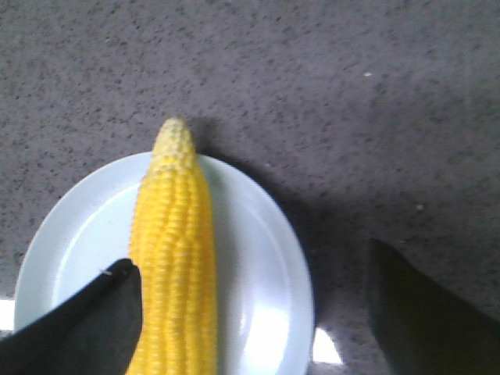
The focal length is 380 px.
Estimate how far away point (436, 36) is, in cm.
22.7
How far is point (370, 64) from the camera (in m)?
0.233
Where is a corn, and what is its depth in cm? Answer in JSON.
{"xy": [173, 251], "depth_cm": 18.8}
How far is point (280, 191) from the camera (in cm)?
23.3
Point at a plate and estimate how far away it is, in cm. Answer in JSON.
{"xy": [266, 319], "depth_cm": 21.8}
